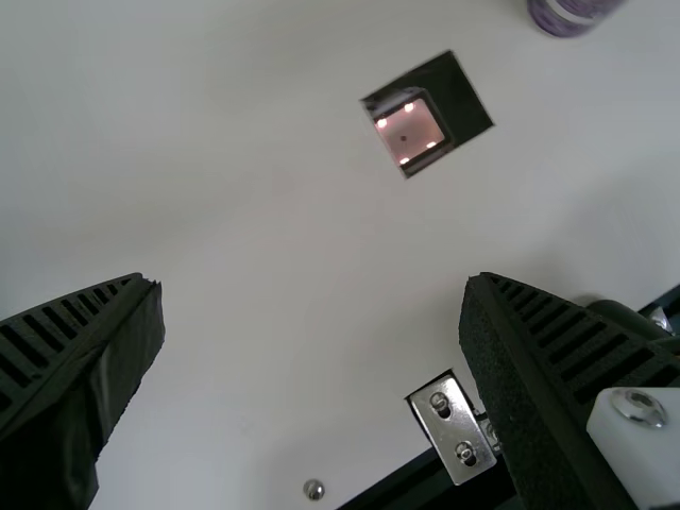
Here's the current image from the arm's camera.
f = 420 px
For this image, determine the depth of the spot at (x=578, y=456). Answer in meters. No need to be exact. ~0.06 m
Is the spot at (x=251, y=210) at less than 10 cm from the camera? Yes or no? No
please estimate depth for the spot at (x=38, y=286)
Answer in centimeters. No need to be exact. ~27 cm
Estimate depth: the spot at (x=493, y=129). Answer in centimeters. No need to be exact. ~28 cm
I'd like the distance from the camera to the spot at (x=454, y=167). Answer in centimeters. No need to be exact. ~28 cm
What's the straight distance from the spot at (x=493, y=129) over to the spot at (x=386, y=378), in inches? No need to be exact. ~7 in
